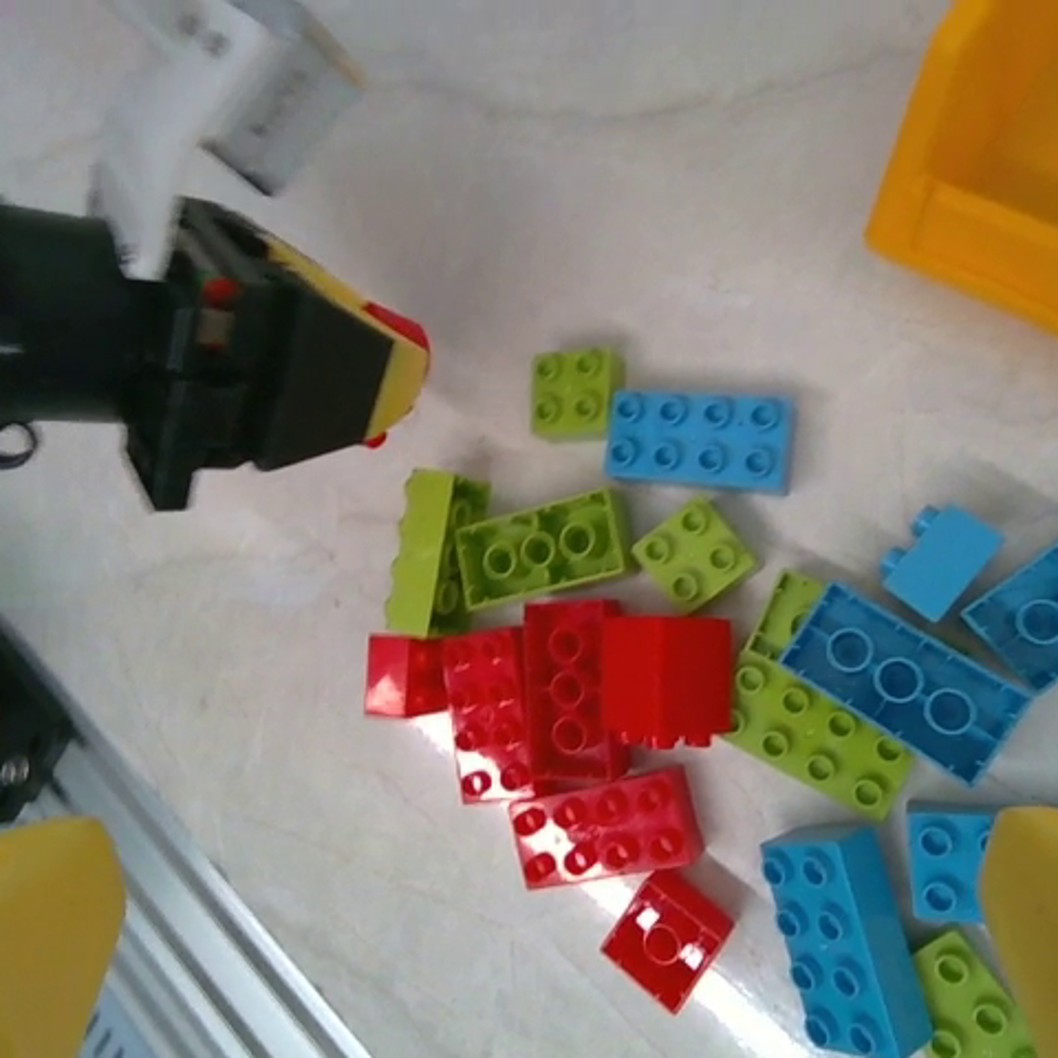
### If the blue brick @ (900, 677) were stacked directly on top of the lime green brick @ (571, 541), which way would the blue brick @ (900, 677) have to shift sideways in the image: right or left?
Left

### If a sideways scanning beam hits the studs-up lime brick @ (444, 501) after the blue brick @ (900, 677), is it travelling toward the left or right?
Left

